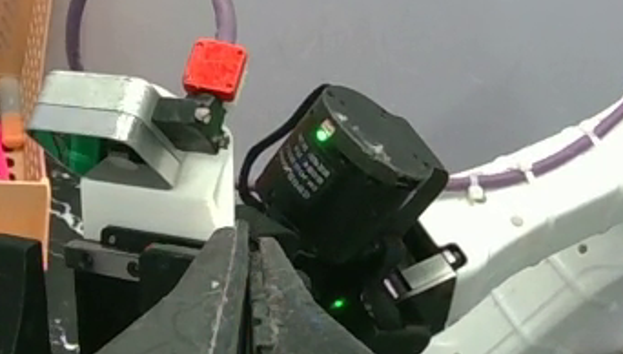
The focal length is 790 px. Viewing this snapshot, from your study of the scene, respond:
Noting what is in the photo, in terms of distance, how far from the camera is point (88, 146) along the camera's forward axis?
0.848ft

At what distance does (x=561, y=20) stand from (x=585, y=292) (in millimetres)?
289

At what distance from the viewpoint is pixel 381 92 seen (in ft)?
2.63

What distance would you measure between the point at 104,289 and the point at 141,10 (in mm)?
586

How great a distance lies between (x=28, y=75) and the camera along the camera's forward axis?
2.743 ft

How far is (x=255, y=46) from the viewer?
807 millimetres

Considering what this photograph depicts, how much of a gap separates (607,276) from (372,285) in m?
0.23

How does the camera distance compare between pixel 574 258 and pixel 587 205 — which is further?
pixel 574 258

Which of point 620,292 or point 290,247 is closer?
point 290,247

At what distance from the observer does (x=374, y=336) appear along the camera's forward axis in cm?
37.4

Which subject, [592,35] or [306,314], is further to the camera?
[592,35]

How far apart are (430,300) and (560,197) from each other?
96mm

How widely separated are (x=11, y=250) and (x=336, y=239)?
0.436ft

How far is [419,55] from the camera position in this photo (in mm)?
770

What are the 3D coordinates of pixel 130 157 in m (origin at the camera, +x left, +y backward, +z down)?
(0.060, -0.257, -0.006)

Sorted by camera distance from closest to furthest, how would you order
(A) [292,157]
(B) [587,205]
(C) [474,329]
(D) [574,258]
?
(A) [292,157], (B) [587,205], (D) [574,258], (C) [474,329]

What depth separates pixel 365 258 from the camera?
360 millimetres

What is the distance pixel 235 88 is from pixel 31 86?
2.036ft

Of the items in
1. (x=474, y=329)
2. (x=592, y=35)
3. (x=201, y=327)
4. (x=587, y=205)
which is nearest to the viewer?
(x=201, y=327)

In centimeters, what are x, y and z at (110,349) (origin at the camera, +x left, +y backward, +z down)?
(2.3, -8.9, 1.9)

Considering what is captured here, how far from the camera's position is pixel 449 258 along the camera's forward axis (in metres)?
0.40

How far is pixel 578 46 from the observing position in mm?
731

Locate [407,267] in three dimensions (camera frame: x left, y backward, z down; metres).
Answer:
(-0.046, -0.393, 0.044)
